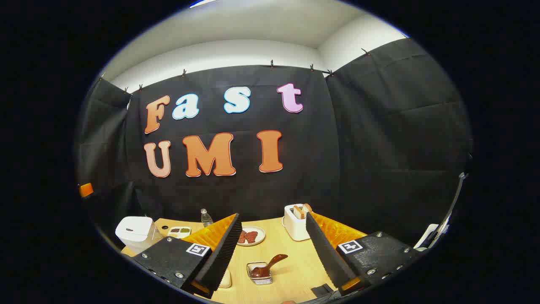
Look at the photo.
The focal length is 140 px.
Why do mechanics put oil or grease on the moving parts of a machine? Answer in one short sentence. It reduces friction and wear between the parts.
Find the distance between the white toaster @ <295, 221> and the camera. Around 535 millimeters
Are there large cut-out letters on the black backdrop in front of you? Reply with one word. Yes
How much further away from here is the spot at pixel <206, 72> than the spot @ <179, 232>? Around 240 millimeters
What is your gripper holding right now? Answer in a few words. Nothing, it's empty.
Which lies at a shorter distance from the camera: the spot at pixel <296, 120> or the spot at pixel <196, 235>? The spot at pixel <196, 235>
The spot at pixel <322, 178> is how far from the camera? Around 967 millimeters
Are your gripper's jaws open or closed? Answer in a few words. They are open.
